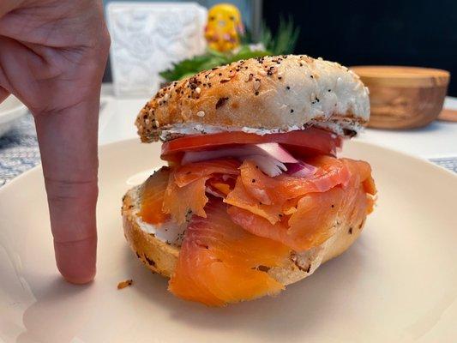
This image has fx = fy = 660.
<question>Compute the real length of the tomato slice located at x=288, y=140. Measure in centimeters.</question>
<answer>7.4 cm</answer>
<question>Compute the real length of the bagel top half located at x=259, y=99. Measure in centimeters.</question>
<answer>9.0 cm</answer>
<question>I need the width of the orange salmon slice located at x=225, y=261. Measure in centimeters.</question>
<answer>3.9 cm</answer>
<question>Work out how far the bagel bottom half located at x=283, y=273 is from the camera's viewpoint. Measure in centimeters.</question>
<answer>25.6 cm</answer>
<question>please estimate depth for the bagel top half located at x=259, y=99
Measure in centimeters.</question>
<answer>25.0 cm</answer>
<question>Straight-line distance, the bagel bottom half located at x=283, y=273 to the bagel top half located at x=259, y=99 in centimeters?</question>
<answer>6.8 cm</answer>
